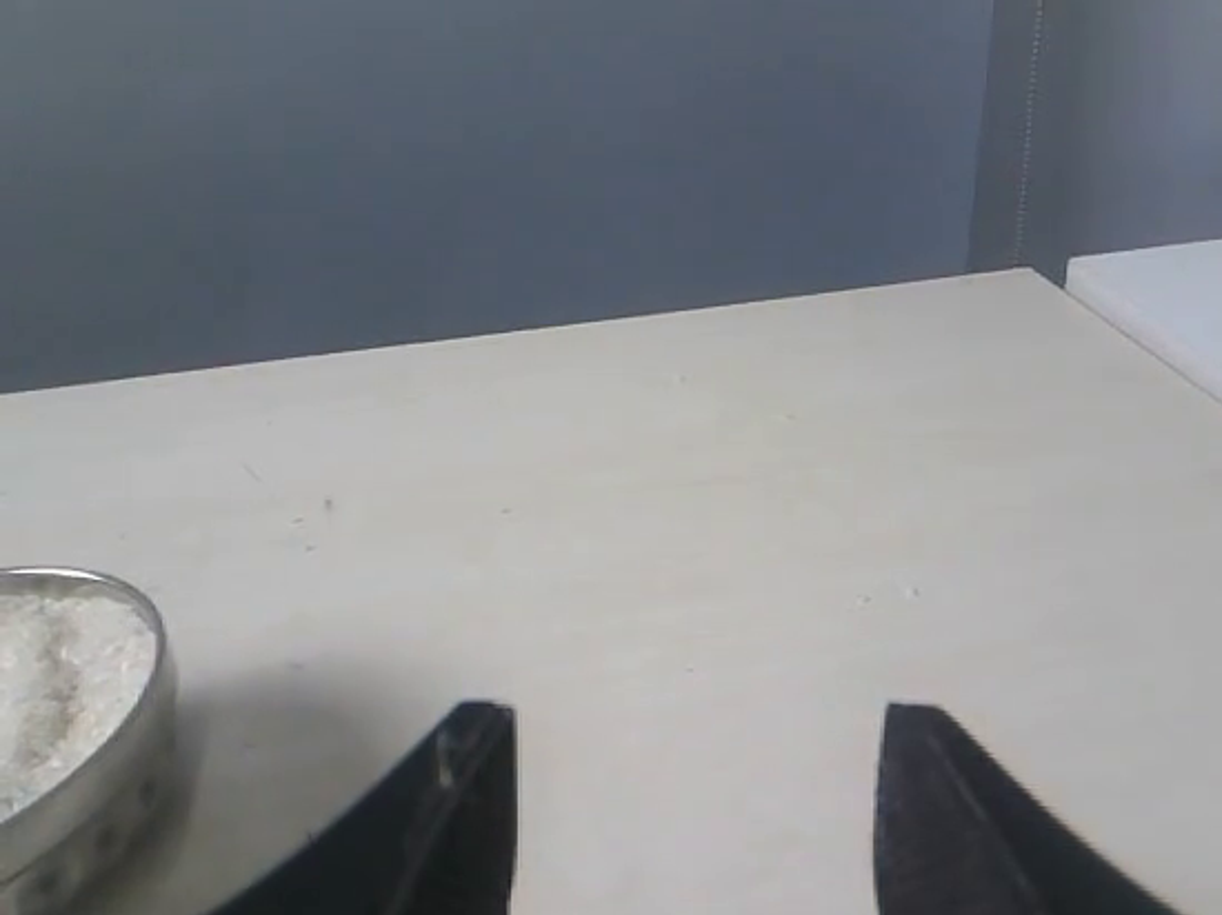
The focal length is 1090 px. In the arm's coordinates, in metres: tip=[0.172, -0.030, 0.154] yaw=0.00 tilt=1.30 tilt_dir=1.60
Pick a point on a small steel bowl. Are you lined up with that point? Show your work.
Small steel bowl: pixel (76, 831)
Going straight down, the gripper lands: below the image
Offset right in the image ≈ -0.174 m
Offset up in the image ≈ 0.104 m
Image right, in the arm's axes = (cos(yaw), sin(yaw)) = (cos(0.00), sin(0.00)) = (1.000, 0.000)
Image up, in the arm's axes = (-sin(yaw), cos(yaw)) = (0.000, 1.000)
Move = offset right × image right + offset up × image up = -0.174 × (1.000, 0.000) + 0.104 × (0.000, 1.000) = (-0.174, 0.104) m
Goal = tip + move = (0.172, -0.030) + (-0.174, 0.104) = (-0.002, 0.074) m
Length of the move = √((-0.174)² + 0.104²) = 0.203 m
Lined up (within 0.02 m)? 0.203 ≥ 0.02, so no
